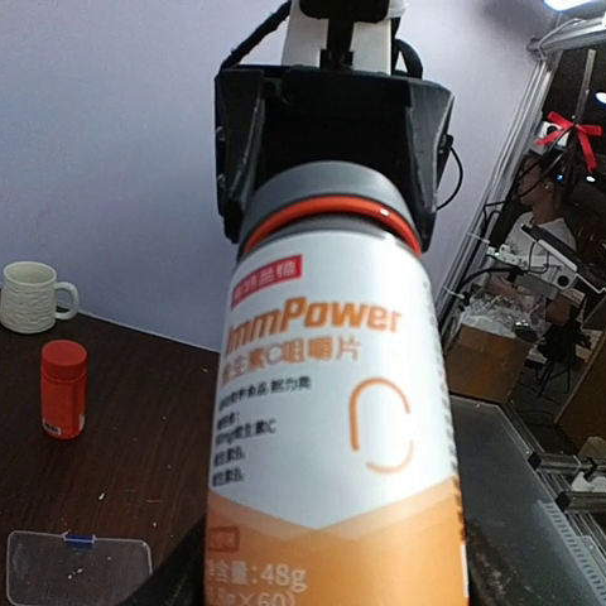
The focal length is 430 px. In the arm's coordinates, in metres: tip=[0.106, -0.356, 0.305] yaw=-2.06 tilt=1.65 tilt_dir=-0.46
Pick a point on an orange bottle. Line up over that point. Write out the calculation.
Orange bottle: pixel (63, 369)
Where the gripper would land: (336, 536)
Error right in the image ≈ -0.236 m
Error up in the image ≈ 0.264 m
Image right, in the arm's axes = (cos(yaw), sin(yaw)) = (cos(-2.06), sin(-2.06)) = (-0.470, -0.883)
Image up, in the arm's axes = (-sin(yaw), cos(yaw)) = (0.883, -0.470)
Move = error right × image right + error up × image up = -0.236 × (-0.470, -0.883) + 0.264 × (0.883, -0.470) = (0.344, 0.084) m
Target = tip + move = (0.106, -0.356) + (0.344, 0.084) = (0.450, -0.272) m
Distance to move = √(0.344² + 0.084²) = 0.354 m
Lined up already (within 0.02 m)? 0.354 ≥ 0.02, so no
